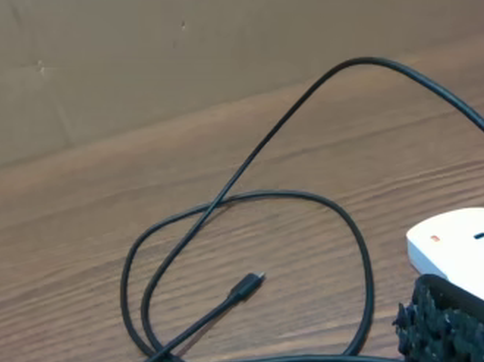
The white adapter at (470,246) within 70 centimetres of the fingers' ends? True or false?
True

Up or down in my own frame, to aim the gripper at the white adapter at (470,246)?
Down

